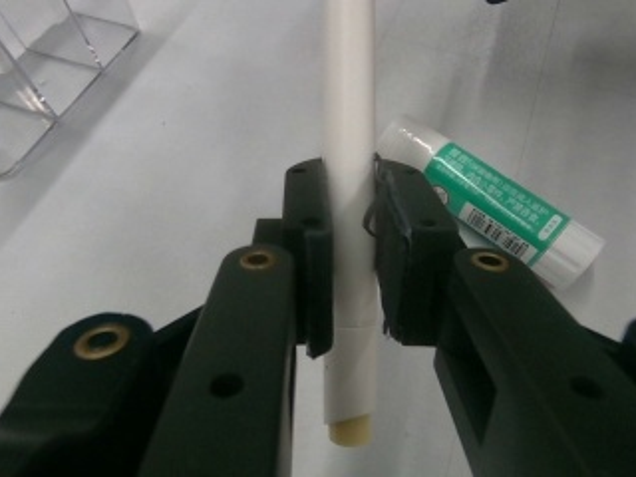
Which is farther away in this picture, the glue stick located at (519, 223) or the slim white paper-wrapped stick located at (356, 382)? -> glue stick
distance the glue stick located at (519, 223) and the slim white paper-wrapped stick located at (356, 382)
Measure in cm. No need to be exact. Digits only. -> 10
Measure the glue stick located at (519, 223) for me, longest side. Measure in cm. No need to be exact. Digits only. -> 10
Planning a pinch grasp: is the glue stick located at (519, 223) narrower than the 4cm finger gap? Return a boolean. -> true
